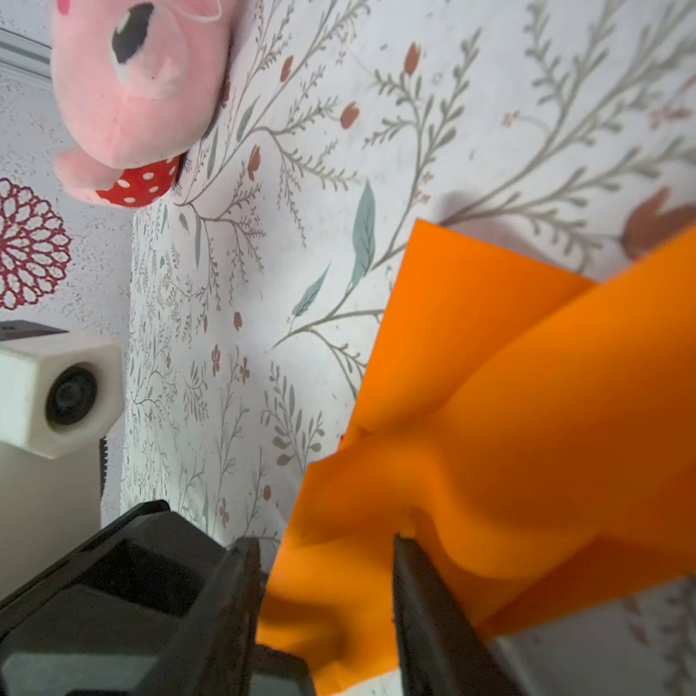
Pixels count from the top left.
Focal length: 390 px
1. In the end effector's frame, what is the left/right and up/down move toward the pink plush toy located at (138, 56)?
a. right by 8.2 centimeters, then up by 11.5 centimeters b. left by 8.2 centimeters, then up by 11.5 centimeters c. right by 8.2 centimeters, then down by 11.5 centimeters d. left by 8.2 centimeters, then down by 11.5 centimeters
b
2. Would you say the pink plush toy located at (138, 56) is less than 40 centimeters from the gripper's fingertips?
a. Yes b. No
a
